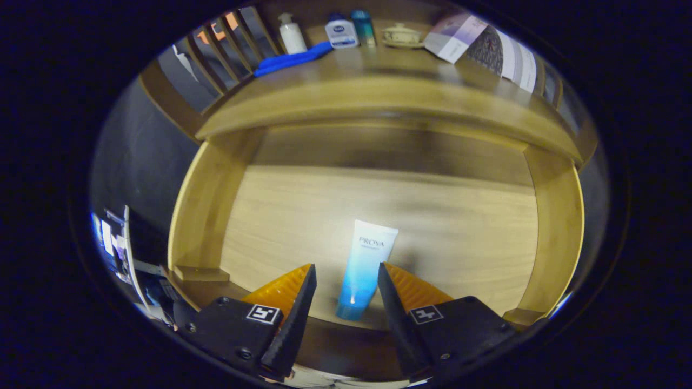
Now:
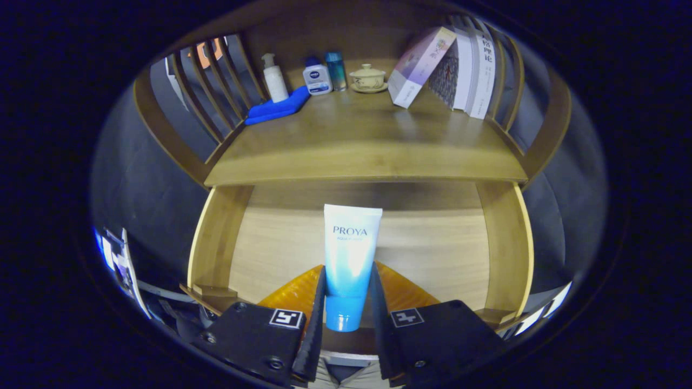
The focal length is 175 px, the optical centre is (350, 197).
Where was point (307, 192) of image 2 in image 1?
[325, 146]
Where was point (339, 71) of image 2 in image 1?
[366, 29]
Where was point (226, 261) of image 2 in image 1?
[218, 234]
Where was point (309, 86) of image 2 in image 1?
[332, 40]
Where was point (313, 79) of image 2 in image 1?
[337, 33]
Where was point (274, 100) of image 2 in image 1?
[290, 53]
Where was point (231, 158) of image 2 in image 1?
[231, 105]
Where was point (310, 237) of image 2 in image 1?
[325, 204]
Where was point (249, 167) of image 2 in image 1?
[251, 109]
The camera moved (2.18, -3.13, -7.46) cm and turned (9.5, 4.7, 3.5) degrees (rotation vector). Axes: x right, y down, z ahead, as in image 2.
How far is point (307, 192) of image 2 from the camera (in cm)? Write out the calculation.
In image 1: (325, 146)
Lens distortion: too large to triangulate
Depth by eye ≈ 33.6 cm
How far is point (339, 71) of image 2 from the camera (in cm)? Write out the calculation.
In image 1: (366, 29)
Lens distortion: too large to triangulate
Depth by eye ≈ 30.8 cm
